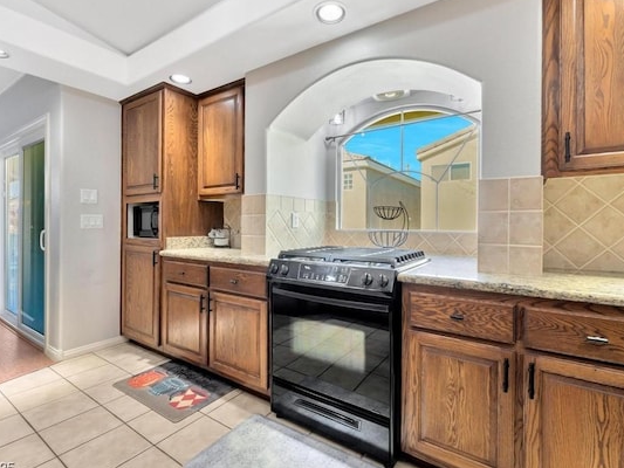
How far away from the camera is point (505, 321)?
4.14 feet

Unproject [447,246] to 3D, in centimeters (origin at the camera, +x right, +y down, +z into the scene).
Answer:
(98, 9, 229)

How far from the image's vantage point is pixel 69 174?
282 cm

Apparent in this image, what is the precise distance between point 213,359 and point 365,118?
2265 mm

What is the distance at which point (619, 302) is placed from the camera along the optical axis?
103cm

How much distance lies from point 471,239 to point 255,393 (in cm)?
182

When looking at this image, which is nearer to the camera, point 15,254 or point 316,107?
point 316,107

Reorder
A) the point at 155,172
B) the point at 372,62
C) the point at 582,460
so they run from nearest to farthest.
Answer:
the point at 582,460, the point at 372,62, the point at 155,172

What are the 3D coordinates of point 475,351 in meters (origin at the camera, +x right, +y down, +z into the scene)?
(0.69, 0.49, 1.32)

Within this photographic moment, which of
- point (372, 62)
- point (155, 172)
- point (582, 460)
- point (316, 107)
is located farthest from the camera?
point (155, 172)

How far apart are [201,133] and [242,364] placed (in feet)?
6.57

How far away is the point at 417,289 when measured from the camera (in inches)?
57.8

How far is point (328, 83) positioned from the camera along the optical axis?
214 centimetres

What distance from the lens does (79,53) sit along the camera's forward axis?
238 centimetres

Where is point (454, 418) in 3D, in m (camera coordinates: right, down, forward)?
(0.62, 0.80, 1.38)

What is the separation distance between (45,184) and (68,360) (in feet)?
5.21

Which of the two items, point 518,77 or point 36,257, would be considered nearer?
point 518,77

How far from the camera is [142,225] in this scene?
10.1 feet

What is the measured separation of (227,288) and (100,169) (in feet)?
5.98

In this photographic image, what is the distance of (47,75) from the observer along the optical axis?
99.0 inches

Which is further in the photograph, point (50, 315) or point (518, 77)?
point (50, 315)

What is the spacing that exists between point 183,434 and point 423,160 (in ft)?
7.88

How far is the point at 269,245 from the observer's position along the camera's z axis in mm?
2437
